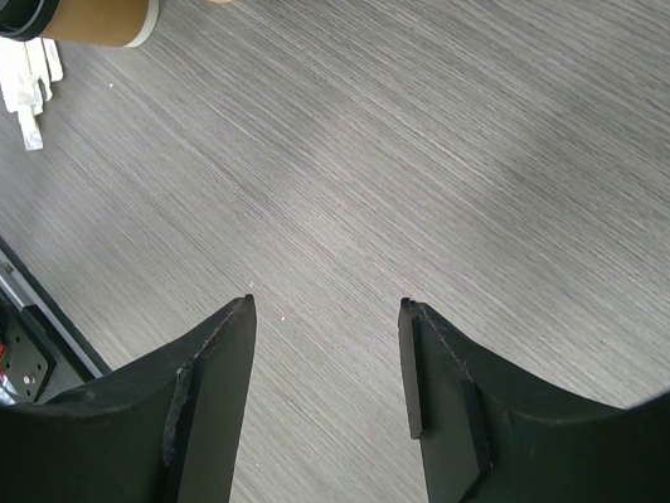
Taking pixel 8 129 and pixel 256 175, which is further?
pixel 8 129

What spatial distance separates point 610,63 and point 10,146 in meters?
0.510

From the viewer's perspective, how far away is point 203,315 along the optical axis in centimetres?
38.7

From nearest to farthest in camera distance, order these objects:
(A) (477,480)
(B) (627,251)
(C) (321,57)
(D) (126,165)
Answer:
1. (A) (477,480)
2. (B) (627,251)
3. (C) (321,57)
4. (D) (126,165)

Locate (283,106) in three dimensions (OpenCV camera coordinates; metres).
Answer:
(-0.034, -0.096, 0.327)

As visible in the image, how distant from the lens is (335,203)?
1.046ft

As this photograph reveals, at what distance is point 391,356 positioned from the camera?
12.41 inches

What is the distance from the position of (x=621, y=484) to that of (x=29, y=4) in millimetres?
360

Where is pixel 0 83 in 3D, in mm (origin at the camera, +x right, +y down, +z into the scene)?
(-311, -156, 455)

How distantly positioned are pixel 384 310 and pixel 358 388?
59mm

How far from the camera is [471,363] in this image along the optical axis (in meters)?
0.094

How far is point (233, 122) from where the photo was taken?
34.7cm

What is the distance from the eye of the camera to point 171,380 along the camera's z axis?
0.273 ft

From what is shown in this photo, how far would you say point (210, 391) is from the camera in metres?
0.100

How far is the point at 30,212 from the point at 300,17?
338mm

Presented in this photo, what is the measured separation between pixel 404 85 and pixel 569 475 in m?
0.265

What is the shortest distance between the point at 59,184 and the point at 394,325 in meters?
0.339

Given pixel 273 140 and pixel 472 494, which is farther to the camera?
pixel 273 140

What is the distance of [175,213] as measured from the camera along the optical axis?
38.6 centimetres

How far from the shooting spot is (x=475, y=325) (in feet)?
0.942

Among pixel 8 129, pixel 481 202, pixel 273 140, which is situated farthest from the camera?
pixel 8 129

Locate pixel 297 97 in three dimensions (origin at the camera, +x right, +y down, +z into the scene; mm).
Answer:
(-24, -100, 321)

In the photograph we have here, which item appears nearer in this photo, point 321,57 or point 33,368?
point 321,57
